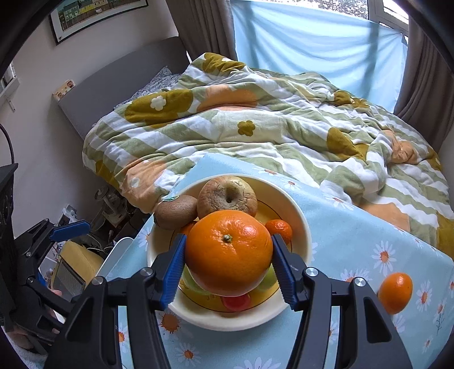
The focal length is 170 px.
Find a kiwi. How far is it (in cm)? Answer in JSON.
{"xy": [176, 211], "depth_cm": 19.7}
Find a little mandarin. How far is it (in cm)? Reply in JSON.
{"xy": [280, 228], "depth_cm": 18.5}
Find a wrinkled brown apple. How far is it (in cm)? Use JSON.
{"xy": [227, 194], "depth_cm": 19.5}
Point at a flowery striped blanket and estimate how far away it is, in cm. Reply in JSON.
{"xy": [255, 127], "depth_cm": 59.2}
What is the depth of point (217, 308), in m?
0.174
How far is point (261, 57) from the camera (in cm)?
106.3
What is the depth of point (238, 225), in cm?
10.1
